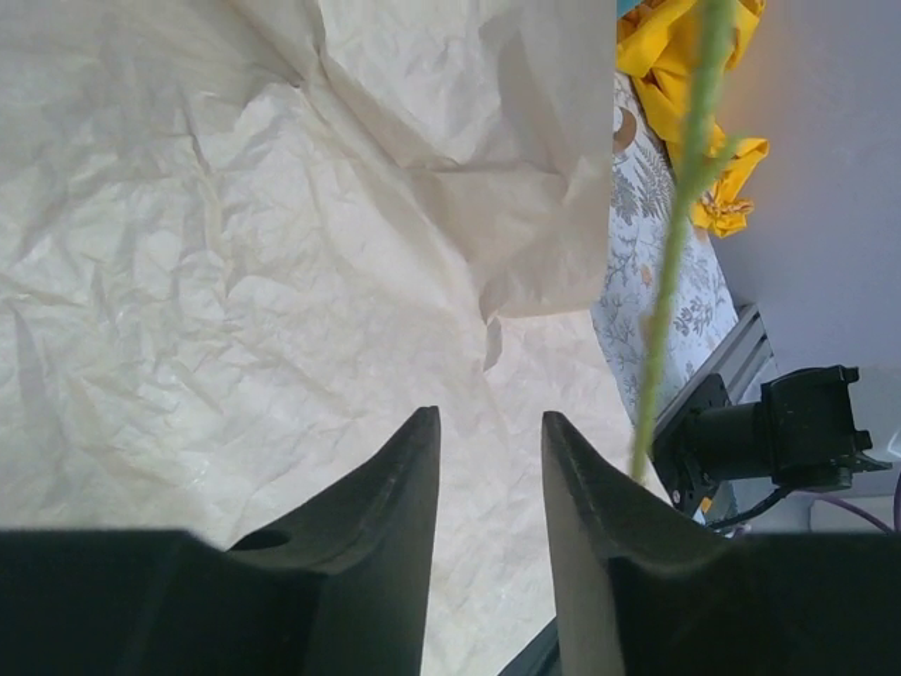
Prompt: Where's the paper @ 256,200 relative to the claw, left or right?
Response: left

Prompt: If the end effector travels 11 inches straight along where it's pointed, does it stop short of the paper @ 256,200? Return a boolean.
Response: false

